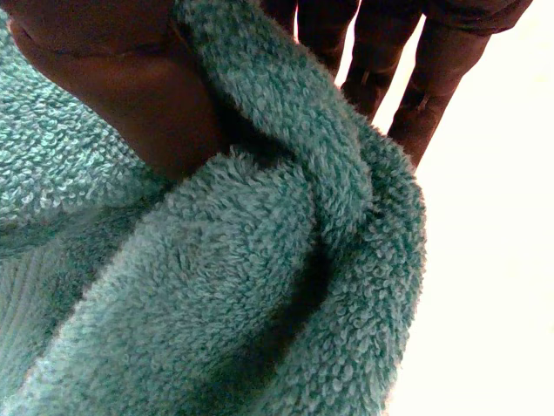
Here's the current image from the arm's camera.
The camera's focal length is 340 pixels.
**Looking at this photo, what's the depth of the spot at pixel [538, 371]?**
~50.6 cm.

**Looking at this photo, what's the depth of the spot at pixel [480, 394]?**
~45.0 cm.

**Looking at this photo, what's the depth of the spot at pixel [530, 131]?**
~49.6 cm.

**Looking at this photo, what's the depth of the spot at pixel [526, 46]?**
~49.3 cm.

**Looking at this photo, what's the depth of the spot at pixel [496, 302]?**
~53.2 cm.

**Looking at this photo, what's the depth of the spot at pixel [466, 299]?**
~55.5 cm.

